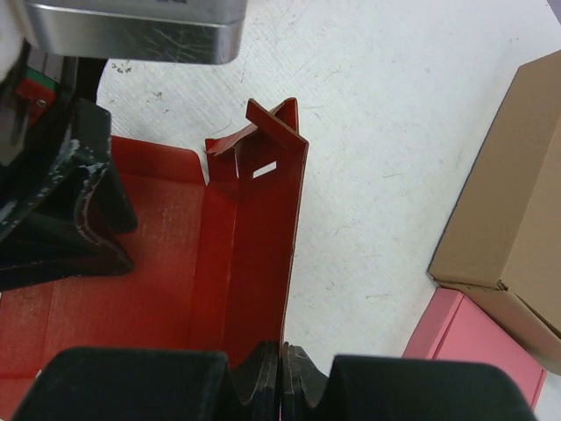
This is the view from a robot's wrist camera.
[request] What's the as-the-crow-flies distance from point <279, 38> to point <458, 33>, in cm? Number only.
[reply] 18.4
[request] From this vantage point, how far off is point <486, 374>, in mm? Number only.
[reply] 34
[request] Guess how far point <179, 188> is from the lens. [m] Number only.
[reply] 0.213
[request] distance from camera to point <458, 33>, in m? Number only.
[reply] 0.316
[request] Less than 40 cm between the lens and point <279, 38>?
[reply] yes
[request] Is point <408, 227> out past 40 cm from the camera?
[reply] no
